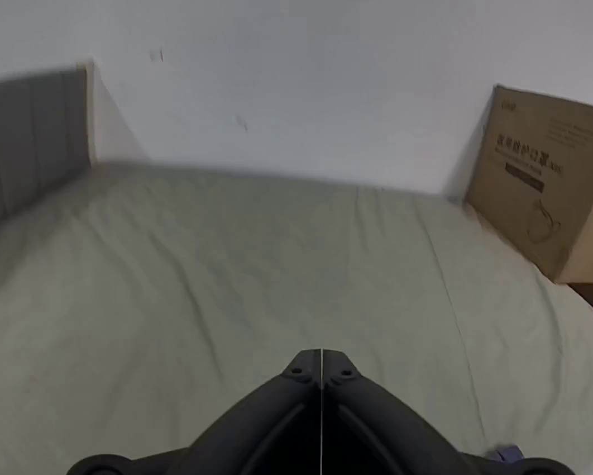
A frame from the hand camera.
<question>How far apart, point to point, are the surface at (489,135) and the surface at (293,158)?
[1] 224.0 cm
[2] 131.7 cm
[3] 77.4 cm</question>
<answer>[3]</answer>
<question>How far does the camera sit from the surface at (528,236)?
[1] 80.9 cm
[2] 20.8 cm
[3] 41.0 cm</question>
<answer>[1]</answer>
<question>Depth reading at the surface at (210,127)?
[1] 104.8 cm
[2] 52.7 cm
[3] 13.4 cm
[4] 26.6 cm</question>
<answer>[1]</answer>
<question>please estimate depth for the surface at (229,231)
[1] 47.6 cm
[2] 71.6 cm</question>
<answer>[2]</answer>
